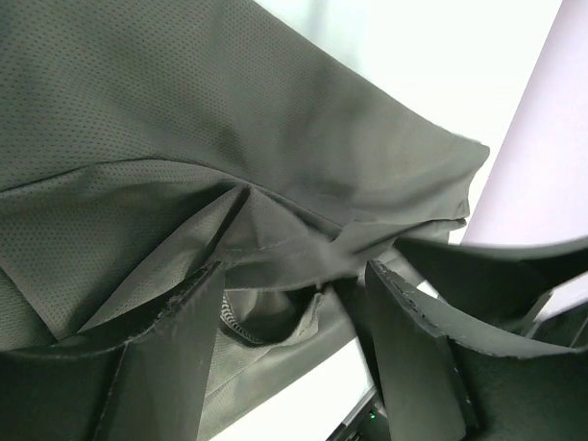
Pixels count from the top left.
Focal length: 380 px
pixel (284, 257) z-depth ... 190 mm
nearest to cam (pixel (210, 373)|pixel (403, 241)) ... pixel (210, 373)
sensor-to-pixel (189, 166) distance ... 132 mm
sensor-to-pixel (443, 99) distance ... 330 mm
